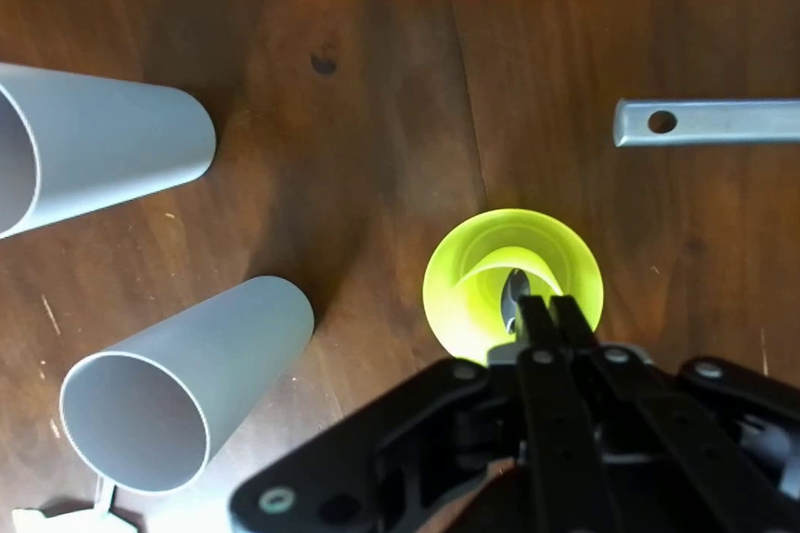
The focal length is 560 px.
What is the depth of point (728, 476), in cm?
8.1
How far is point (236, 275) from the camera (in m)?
0.454
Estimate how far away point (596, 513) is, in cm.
7.3
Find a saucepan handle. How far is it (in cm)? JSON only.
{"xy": [763, 122], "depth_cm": 27.6}
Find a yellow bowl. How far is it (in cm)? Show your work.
Pixel: (569, 255)
Edge pixels: (424, 308), (592, 253)
Apparent size = sqrt((592 - 424)^2 + (308 - 253)^2) = 177 px
Real size ≈ 11.8 cm
Depth = focal length * real size / apparent size = 560 * 11.8 / 177 = 37.3 cm
